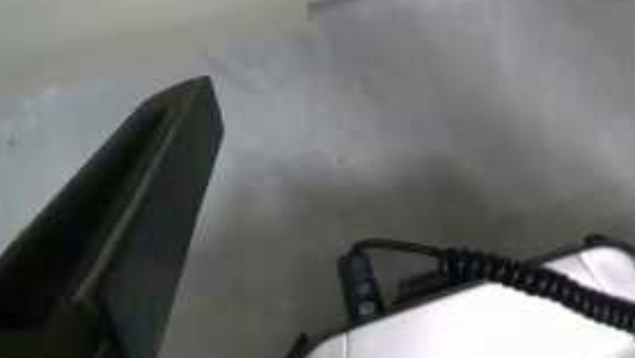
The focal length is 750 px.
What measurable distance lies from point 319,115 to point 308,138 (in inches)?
1.00

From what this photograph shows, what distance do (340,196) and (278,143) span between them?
79mm

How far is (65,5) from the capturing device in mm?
488

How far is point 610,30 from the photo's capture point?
77.5cm

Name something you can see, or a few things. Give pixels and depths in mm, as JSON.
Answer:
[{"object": "grey tiled floor", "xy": [583, 51], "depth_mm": 772}]

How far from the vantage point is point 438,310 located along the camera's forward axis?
1.654ft

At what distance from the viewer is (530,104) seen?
76.4cm

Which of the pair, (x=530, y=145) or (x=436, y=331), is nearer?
(x=436, y=331)

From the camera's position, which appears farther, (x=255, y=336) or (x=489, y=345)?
(x=255, y=336)

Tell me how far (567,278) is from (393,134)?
0.29m

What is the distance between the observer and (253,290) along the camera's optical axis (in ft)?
2.41

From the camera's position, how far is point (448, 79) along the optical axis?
0.76 metres

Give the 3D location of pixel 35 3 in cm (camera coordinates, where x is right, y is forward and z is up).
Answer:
(-16.6, 47.3, 10.6)

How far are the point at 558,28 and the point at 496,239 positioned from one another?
238 mm

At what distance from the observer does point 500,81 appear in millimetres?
763

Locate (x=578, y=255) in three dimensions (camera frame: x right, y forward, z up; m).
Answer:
(0.186, 0.514, -0.055)

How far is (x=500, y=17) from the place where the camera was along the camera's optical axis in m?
0.77
